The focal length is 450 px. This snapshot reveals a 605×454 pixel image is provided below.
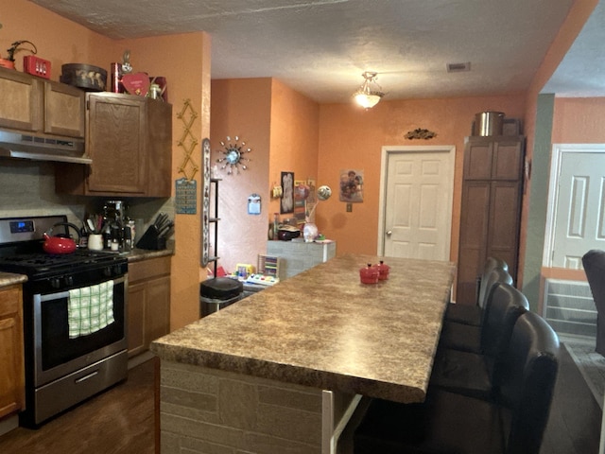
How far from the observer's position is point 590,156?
4355 mm

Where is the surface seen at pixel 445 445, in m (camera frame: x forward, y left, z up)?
(1.27, -0.41, -0.62)

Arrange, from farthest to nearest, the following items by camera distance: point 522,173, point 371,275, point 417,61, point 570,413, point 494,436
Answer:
point 522,173 → point 417,61 → point 570,413 → point 371,275 → point 494,436

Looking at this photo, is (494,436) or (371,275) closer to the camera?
(494,436)

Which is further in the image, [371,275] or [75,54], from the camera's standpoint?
[75,54]

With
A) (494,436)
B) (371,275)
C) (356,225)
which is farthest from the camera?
(356,225)

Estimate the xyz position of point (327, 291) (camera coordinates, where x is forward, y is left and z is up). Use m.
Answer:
(2.05, -0.12, -0.30)

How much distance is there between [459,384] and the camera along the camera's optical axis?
169 centimetres

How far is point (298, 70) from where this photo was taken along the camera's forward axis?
14.4 ft

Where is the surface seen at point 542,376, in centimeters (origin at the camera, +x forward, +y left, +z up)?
(117, -63, -39)

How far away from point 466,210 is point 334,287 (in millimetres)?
3186

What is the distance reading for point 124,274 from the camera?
302 centimetres

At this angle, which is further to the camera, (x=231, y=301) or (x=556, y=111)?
(x=556, y=111)

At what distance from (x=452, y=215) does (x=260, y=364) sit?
4784 millimetres

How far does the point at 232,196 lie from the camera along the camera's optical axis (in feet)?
15.9

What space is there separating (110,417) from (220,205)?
2.67 meters

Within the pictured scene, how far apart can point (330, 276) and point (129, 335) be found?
1.69m

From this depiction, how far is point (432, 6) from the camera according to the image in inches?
112

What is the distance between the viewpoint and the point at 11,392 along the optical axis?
7.88ft

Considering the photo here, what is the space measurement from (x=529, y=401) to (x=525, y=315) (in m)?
0.40

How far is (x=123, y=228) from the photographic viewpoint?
351 centimetres

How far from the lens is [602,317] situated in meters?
3.39

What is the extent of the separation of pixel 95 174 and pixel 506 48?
3324mm
